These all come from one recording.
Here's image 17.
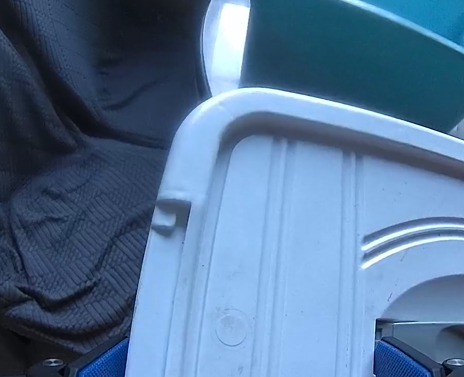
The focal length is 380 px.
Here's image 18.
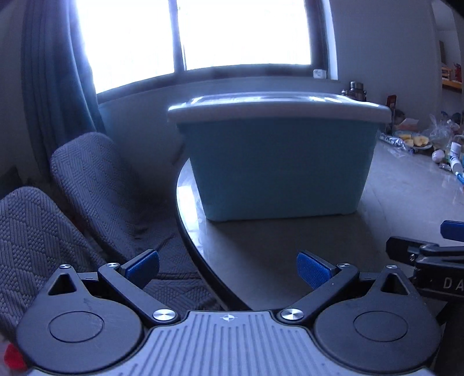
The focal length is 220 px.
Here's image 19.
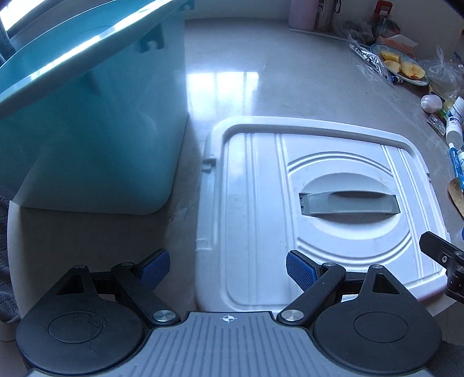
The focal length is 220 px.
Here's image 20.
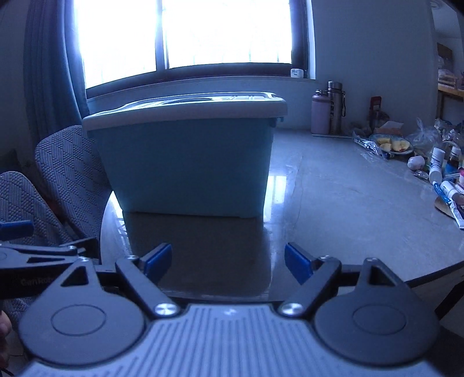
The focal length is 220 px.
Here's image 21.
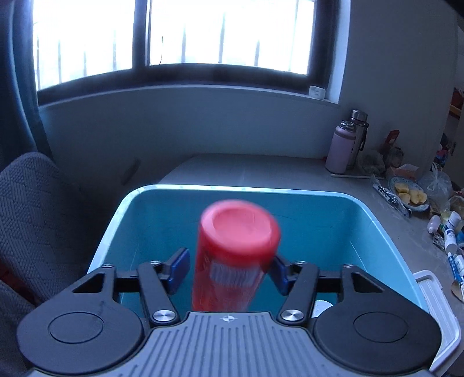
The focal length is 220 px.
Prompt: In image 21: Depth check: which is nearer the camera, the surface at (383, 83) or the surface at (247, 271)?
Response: The surface at (247, 271).

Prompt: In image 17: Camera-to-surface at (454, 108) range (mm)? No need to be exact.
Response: 422 millimetres.

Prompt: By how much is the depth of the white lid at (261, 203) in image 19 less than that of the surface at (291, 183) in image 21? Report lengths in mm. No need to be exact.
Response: 434 millimetres.

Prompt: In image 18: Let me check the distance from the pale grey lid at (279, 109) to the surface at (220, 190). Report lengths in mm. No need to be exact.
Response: 141 millimetres.

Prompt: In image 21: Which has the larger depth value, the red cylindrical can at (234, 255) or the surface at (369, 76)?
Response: The surface at (369, 76).

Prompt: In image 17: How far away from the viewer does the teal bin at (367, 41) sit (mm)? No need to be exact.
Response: 384 millimetres.

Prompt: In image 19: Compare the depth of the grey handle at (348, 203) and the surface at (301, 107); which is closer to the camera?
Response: The grey handle at (348, 203).

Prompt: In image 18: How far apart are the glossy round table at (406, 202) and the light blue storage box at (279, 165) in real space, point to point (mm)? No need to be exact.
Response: 298 millimetres.

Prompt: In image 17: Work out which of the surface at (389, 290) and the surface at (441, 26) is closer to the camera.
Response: The surface at (389, 290).

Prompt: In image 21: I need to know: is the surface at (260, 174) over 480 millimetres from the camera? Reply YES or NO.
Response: YES.

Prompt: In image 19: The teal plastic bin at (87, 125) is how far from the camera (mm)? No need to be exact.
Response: 85 millimetres.

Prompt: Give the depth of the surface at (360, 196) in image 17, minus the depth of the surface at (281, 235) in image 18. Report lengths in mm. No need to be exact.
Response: -147 millimetres.

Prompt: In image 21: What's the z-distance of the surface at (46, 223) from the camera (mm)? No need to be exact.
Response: 493 millimetres.

